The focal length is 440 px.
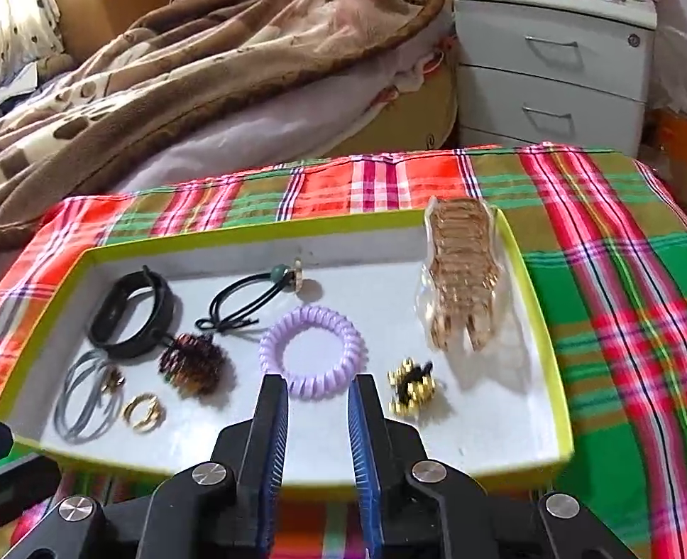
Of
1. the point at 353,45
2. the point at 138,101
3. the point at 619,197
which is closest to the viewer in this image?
the point at 619,197

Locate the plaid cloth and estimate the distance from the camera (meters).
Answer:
(672, 342), 0.181 meters

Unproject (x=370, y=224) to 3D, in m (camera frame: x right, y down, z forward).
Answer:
(0.016, -0.031, 0.247)

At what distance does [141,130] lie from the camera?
1.666ft

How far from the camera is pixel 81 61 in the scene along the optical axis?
1.812 m

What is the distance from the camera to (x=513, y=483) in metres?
0.141

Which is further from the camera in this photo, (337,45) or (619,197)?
(337,45)

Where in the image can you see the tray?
[543, 357]

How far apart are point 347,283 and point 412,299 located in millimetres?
39

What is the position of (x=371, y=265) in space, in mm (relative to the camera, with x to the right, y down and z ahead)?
(17, -8, 258)

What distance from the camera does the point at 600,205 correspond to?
0.873 ft

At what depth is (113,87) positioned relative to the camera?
33.68 inches

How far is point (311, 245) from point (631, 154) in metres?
0.716

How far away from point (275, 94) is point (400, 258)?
404 mm

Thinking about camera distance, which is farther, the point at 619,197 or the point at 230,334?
the point at 619,197

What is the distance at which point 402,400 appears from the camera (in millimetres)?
183

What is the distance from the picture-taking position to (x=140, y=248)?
0.871 feet

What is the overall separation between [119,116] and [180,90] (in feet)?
0.313

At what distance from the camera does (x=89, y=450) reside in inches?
7.35
